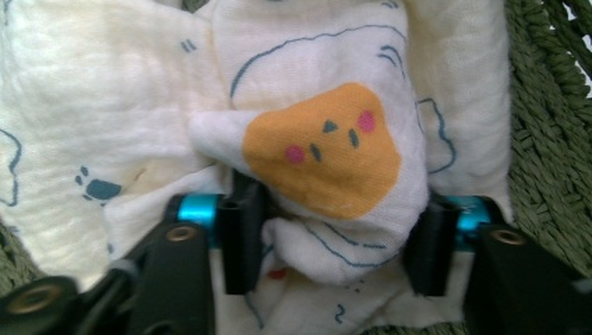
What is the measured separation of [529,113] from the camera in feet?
0.32

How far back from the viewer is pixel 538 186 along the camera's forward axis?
9.9cm

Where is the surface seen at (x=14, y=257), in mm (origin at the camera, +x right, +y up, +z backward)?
(-107, -34, -114)

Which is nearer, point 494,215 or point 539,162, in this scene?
point 494,215

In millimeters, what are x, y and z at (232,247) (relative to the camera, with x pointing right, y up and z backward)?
(-16, -20, -75)

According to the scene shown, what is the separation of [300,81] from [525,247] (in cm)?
6.5

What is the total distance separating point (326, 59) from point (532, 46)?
0.07 meters

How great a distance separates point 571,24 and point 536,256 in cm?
7.5

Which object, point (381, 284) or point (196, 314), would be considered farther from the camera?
point (381, 284)

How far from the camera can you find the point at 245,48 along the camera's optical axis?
0.09 m

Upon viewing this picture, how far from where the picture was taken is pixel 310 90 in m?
0.08

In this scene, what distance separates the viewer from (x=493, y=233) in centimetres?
6.8

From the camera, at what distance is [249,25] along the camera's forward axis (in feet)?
0.28

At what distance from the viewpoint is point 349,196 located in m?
0.07

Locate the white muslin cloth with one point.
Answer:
(321, 147)

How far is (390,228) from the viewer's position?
0.07 metres
